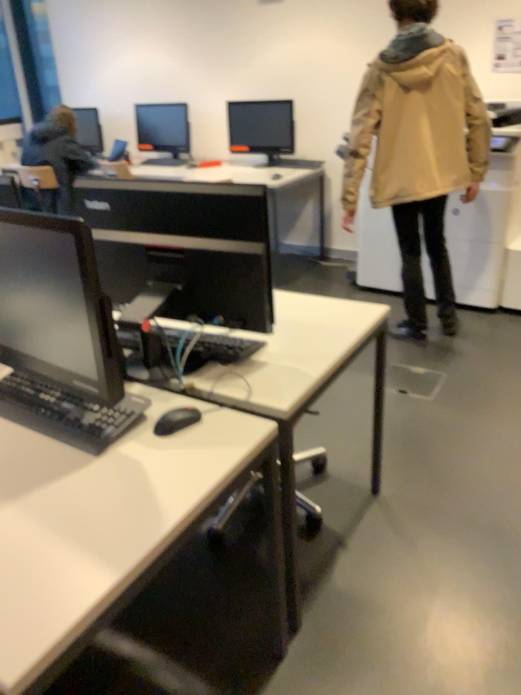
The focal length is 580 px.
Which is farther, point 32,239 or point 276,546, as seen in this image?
point 276,546

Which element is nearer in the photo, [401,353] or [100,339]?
[100,339]

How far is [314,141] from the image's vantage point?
4.50 metres

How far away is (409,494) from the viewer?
212cm

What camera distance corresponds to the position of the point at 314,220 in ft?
15.7

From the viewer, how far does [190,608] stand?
172 cm

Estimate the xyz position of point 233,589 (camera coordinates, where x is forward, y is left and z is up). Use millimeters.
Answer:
(1762, 78, -751)

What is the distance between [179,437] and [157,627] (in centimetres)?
75

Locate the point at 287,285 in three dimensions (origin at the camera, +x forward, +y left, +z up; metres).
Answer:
(4.32, -0.21, 0.41)

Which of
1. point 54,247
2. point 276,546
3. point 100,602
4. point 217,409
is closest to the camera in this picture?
point 100,602

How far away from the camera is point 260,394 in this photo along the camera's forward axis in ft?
4.57

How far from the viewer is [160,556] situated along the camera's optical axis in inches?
39.5

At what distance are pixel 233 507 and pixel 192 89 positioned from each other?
3.83 meters

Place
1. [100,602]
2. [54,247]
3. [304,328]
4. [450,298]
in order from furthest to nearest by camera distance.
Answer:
[450,298] → [304,328] → [54,247] → [100,602]

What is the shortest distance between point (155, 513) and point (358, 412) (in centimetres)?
172

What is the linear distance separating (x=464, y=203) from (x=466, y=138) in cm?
62

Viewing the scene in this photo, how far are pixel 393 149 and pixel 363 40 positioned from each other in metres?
1.77

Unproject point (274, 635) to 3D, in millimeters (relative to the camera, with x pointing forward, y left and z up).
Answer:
(1603, -40, -809)

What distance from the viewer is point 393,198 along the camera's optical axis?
2836 mm

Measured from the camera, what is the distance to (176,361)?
1.52m

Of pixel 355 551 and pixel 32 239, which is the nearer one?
pixel 32 239

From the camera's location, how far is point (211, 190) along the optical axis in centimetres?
142

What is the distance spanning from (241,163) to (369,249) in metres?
1.31
